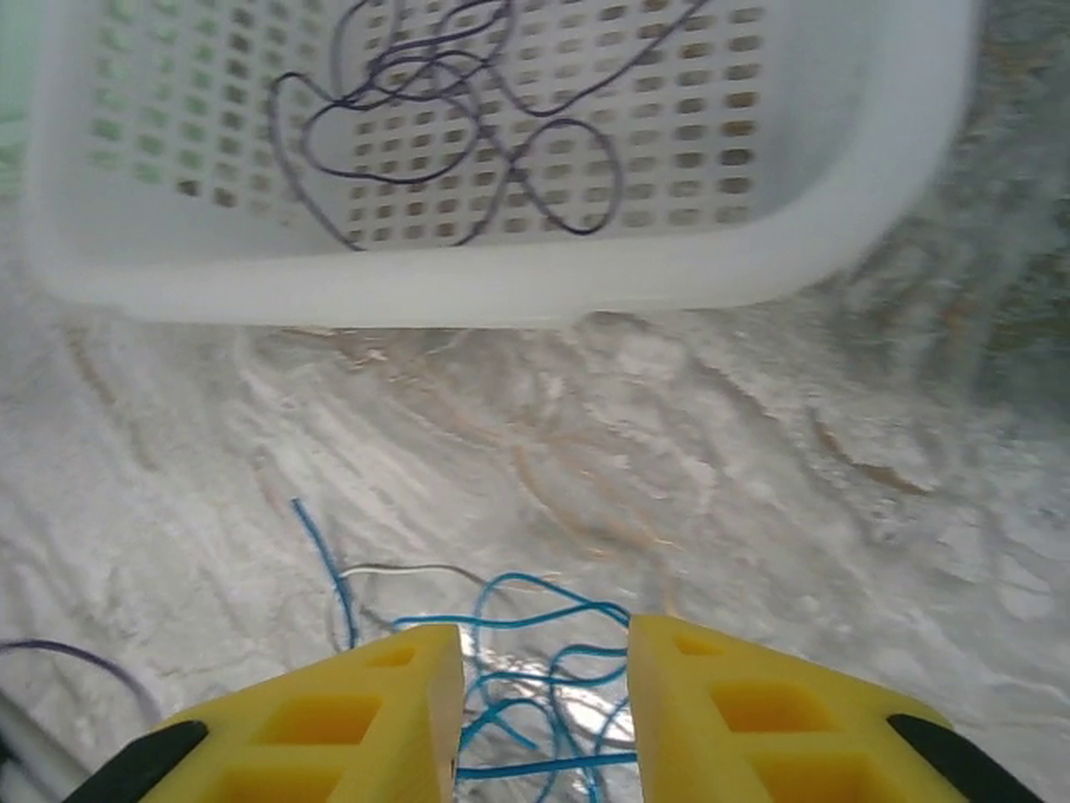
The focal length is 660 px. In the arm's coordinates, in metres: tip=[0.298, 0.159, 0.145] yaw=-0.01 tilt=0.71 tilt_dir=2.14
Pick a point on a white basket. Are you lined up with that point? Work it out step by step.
White basket: pixel (786, 126)
Spot straight below the gripper: (718, 558)
Error right in the image ≈ 0.032 m
Error up in the image ≈ 0.134 m
Image right, in the arm's axes = (cos(yaw), sin(yaw)) = (cos(-0.01), sin(-0.01)) = (1.000, -0.010)
Image up, in the arm's axes = (-sin(yaw), cos(yaw)) = (0.010, 1.000)
Move = error right × image right + error up × image up = 0.032 × (1.000, -0.010) + 0.134 × (0.010, 1.000) = (0.033, 0.134) m
Goal = tip + move = (0.298, 0.159) + (0.033, 0.134) = (0.331, 0.293) m
Length of the move = √(0.033² + 0.134²) = 0.138 m
Lined up (within 0.02 m)? 0.138 ≥ 0.02, so no
